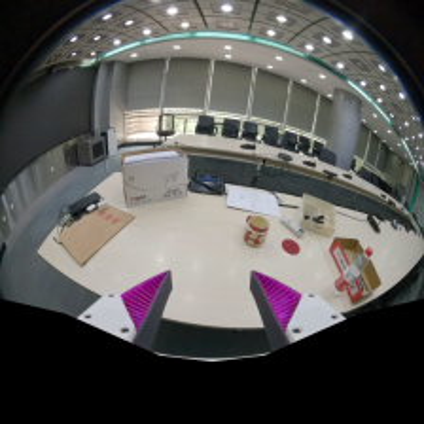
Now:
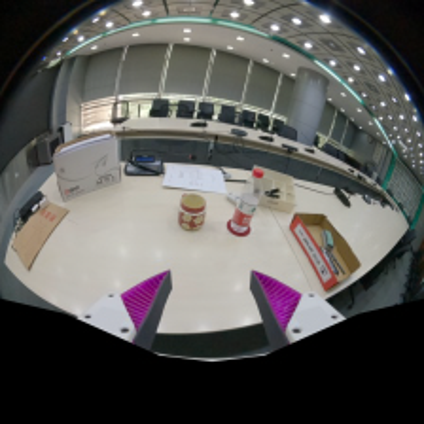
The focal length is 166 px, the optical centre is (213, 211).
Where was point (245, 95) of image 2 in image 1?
[286, 116]
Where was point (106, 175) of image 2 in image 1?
[174, 189]
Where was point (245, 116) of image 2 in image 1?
[287, 138]
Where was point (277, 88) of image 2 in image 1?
[316, 109]
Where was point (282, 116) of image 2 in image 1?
[322, 139]
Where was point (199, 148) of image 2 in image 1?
[247, 169]
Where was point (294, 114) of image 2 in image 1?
[333, 137]
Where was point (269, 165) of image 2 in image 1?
[312, 191]
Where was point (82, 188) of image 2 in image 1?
[149, 198]
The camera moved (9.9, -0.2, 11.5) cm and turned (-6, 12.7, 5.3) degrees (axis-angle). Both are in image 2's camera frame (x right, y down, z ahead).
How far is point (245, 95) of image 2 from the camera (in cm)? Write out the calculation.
Match in image 1: (286, 116)
Lens distortion: too large to triangulate
Depth by eye ~ 451.1 cm
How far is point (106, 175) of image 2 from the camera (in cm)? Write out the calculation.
Match in image 1: (174, 189)
Lens distortion: too large to triangulate
Depth by eye ~ 60.5 cm
